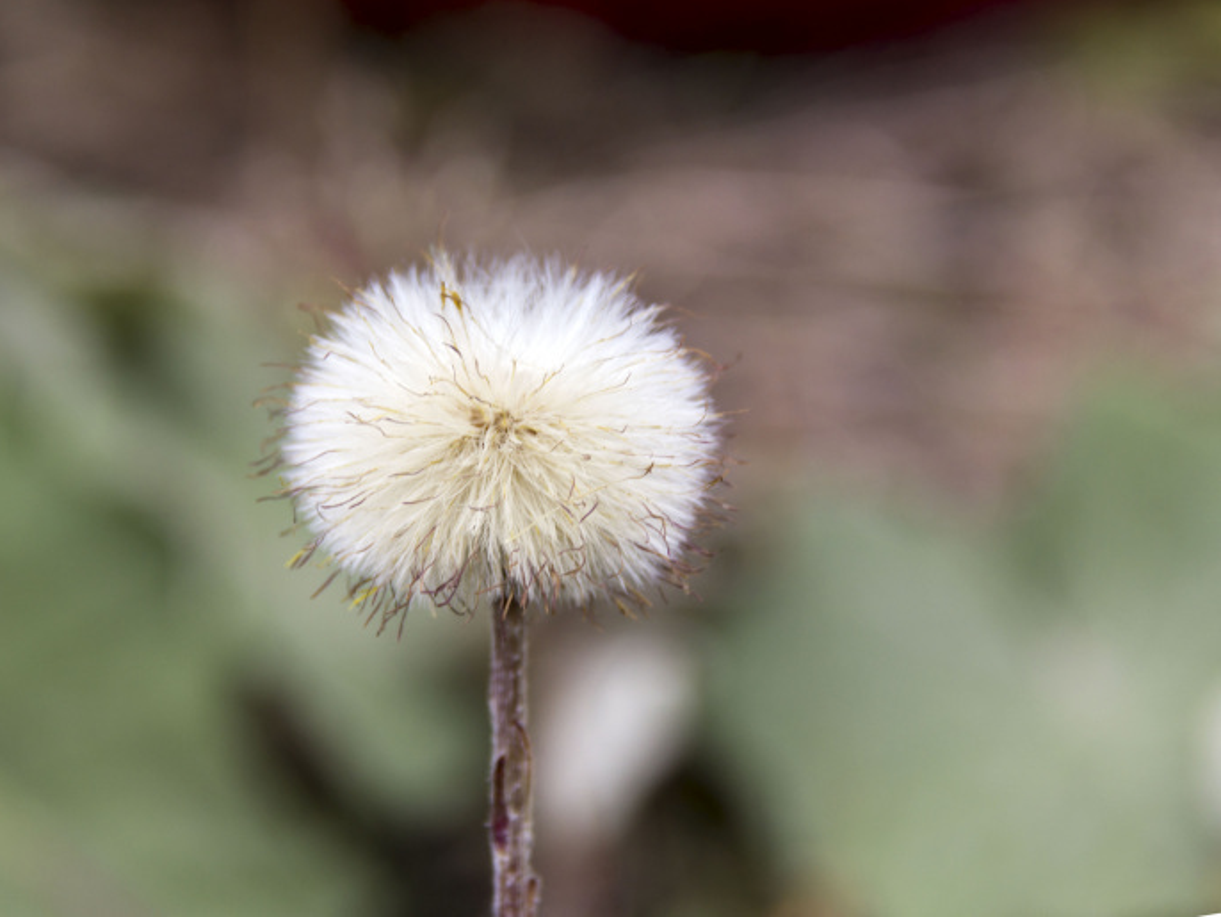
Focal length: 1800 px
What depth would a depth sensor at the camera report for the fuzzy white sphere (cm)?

15.1 centimeters.

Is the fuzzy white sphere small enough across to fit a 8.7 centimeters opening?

Yes.

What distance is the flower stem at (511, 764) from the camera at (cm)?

12.9 centimeters.

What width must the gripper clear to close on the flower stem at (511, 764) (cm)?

0.3 centimeters.

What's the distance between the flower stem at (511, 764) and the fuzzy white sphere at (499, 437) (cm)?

3.2 centimeters.

